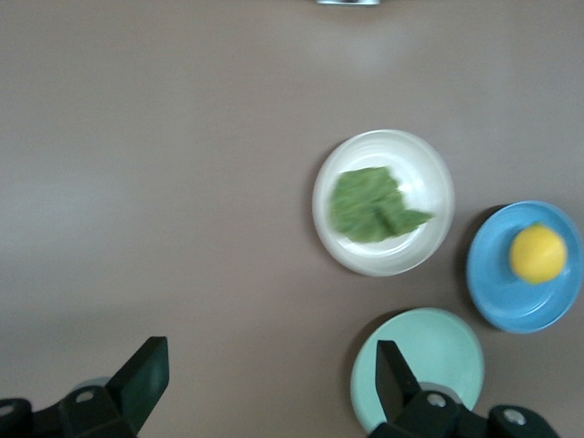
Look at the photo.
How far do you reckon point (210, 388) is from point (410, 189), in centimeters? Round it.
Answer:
It comes to 39 cm.
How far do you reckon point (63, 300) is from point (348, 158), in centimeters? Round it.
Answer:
It comes to 41 cm.
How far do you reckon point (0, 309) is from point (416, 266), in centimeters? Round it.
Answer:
It comes to 54 cm.
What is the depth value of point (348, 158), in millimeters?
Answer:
Approximately 487 mm.
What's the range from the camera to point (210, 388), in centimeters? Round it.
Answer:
46 cm from the camera.
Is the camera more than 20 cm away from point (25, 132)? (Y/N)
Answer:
Y
